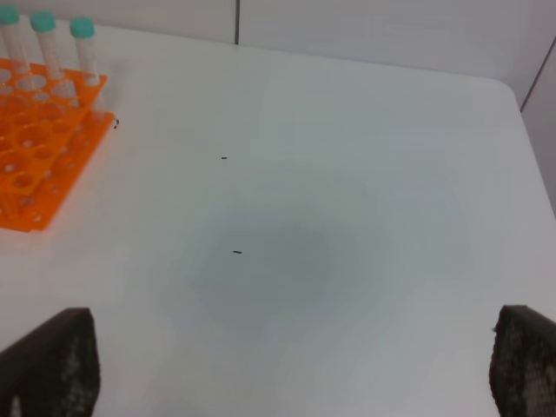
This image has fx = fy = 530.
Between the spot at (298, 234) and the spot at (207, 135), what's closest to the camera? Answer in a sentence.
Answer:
Looking at the spot at (298, 234) and the spot at (207, 135), the camera sits closer to the spot at (298, 234).
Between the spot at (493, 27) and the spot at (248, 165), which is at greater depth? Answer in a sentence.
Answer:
From the camera's viewpoint, the farther of the spot at (493, 27) and the spot at (248, 165) is the spot at (493, 27).
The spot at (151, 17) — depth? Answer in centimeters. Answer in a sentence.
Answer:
The depth of the spot at (151, 17) is 69.7 cm.
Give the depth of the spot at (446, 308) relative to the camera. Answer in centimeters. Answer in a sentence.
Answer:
Seen from the camera, the spot at (446, 308) lies at a depth of 45.6 cm.
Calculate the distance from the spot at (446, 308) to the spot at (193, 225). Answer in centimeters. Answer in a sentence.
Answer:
The distance separating the spot at (446, 308) and the spot at (193, 225) is roughly 23.7 cm.
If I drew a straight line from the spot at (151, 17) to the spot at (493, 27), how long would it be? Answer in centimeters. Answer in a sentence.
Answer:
The segment joining the spot at (151, 17) and the spot at (493, 27) has a length of 43.4 cm.
